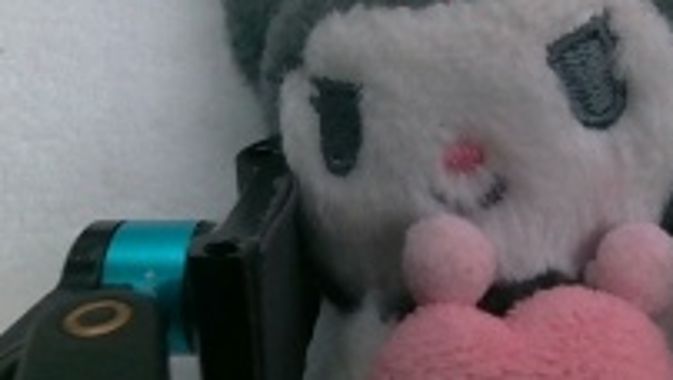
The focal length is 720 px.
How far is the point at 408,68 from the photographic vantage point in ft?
0.249

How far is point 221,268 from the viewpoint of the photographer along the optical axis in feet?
0.233

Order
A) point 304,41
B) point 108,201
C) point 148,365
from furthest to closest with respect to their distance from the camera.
point 108,201, point 304,41, point 148,365

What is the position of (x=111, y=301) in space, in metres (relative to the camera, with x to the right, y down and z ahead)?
(-0.021, 0.010, 0.071)

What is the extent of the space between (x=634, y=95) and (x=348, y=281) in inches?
1.50

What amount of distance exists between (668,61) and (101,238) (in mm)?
64

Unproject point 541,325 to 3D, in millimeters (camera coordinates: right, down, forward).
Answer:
(19, 13, 67)

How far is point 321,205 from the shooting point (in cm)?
8.3

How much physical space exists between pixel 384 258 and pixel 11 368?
3.8 cm

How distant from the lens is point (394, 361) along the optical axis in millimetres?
67

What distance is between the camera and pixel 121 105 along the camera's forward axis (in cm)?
13.0

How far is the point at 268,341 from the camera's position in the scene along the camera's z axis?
0.244ft

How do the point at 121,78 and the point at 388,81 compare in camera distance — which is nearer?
the point at 388,81

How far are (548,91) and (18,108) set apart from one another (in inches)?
3.79

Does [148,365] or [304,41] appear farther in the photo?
[304,41]

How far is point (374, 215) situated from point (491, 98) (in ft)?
0.059

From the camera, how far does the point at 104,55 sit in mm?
134

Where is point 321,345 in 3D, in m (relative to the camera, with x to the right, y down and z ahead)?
(-0.002, 0.020, 0.094)

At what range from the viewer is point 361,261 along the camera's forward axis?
0.082 meters

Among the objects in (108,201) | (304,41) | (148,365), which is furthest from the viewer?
(108,201)

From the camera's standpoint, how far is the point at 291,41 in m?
0.085

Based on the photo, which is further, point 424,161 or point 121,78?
point 121,78

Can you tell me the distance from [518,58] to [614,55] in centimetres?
1.0
